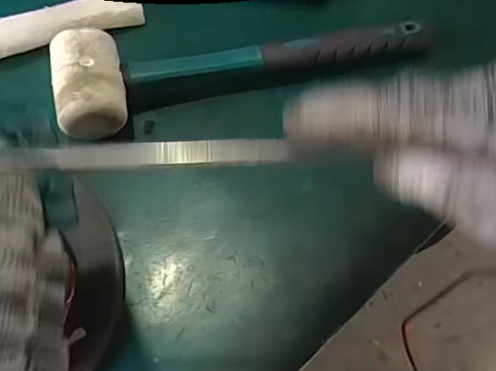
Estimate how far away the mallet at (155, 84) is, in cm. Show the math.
Endpoints: (49, 51), (430, 43)
Physical span ≈ 28.0 cm
Apparent span = √((430 − 49)² + (51 − 43)²) = 381 px
Focal length ≈ 520 px
Distance from the camera = focal length × physical span ÷ apparent span = 520 × 28.0 ÷ 381 = 38.2 cm
